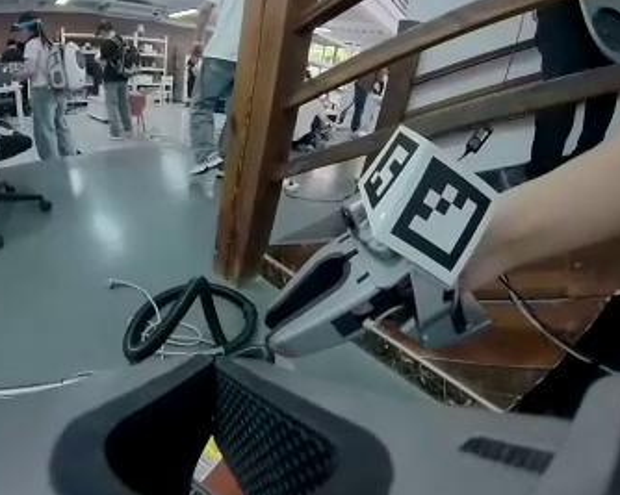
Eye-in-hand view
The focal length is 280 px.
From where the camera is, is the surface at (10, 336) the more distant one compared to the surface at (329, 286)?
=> yes
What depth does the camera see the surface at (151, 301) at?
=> 31.9 inches
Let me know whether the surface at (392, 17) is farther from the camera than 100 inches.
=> yes
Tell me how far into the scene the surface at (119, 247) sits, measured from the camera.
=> 40.4 inches
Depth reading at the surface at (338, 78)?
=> 26.0 inches
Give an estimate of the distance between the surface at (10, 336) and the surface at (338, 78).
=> 47.2 inches
